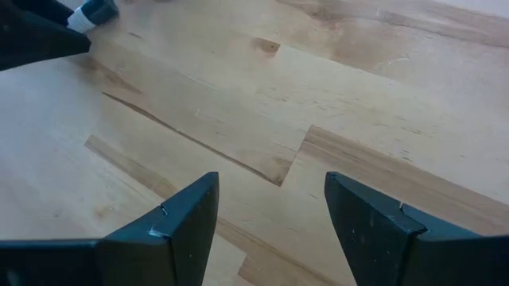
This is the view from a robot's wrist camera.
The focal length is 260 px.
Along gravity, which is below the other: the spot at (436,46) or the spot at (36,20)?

The spot at (436,46) is lower.

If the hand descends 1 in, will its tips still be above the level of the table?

yep

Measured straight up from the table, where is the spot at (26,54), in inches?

Its height is 1.8 in.

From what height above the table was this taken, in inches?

The camera is at 6.3 in.

